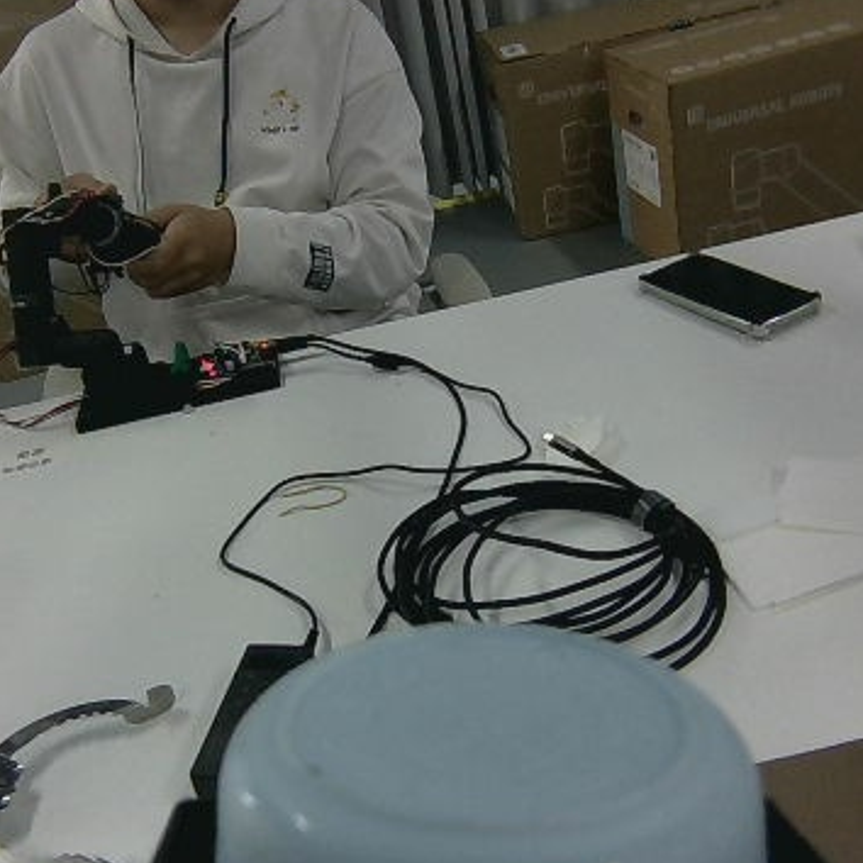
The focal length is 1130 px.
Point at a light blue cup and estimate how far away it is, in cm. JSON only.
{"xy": [486, 820], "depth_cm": 10.7}
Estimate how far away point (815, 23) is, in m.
2.591
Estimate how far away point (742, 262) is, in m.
1.093
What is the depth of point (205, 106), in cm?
137.7
